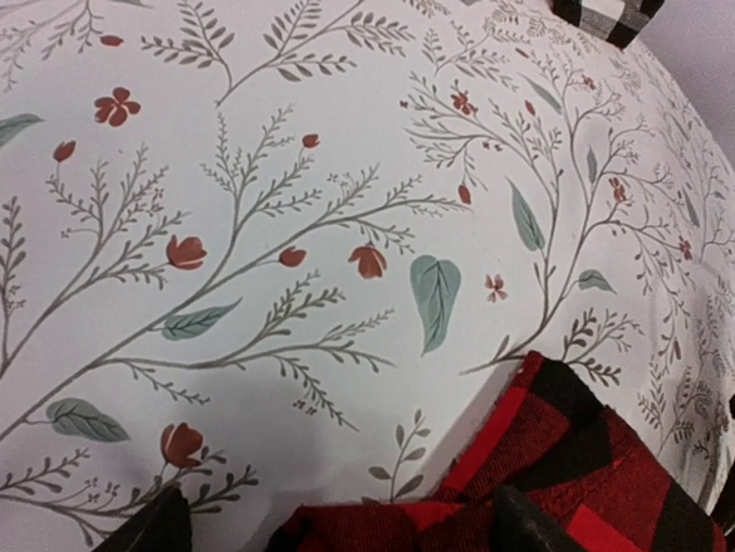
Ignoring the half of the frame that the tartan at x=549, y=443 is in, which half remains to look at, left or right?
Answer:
left
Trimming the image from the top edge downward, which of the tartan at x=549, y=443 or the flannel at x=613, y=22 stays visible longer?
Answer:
the tartan
